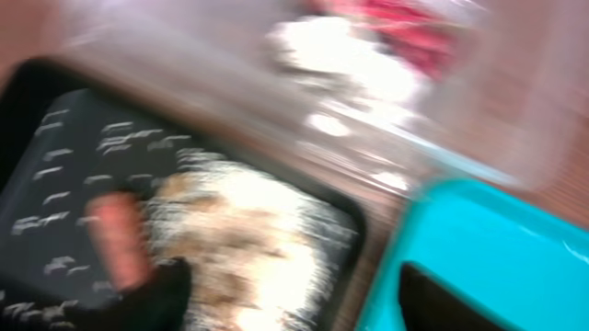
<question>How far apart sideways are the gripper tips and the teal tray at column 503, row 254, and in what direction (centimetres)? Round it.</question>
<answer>right by 18</answer>
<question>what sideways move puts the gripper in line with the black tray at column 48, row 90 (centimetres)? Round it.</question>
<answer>left by 19</answer>
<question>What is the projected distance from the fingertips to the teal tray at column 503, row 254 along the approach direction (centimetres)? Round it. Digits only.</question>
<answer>13</answer>
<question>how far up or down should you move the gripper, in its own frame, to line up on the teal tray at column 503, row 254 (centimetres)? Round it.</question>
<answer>down by 11</answer>
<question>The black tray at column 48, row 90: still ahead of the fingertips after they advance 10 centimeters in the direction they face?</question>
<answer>yes</answer>
